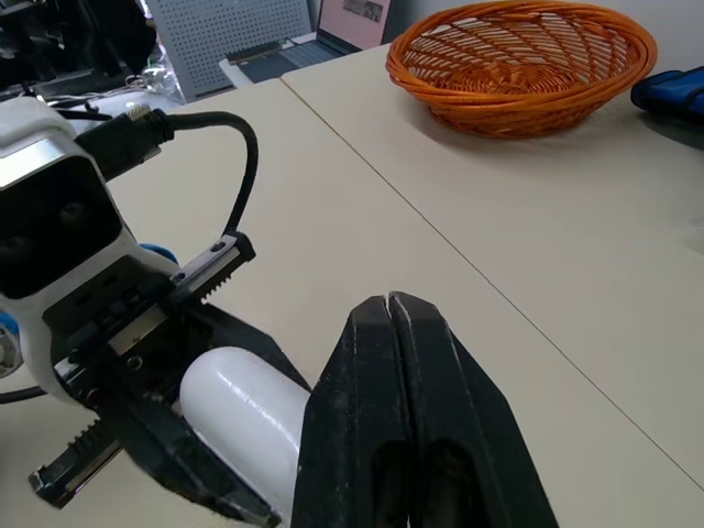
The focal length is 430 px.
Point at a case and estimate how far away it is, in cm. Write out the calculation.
Location: (243, 402)
Endpoints: (223, 460), (299, 387)
Span in pixels = √((299 - 223)² + (460 - 387)²) = 105 px
Actual span ≈ 2.3 cm
Depth = focal length × actual span / span in pixels = 430 × 2.3 / 105 = 9.4 cm
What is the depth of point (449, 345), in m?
0.072
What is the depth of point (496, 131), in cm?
44.9
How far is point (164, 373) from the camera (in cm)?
14.8
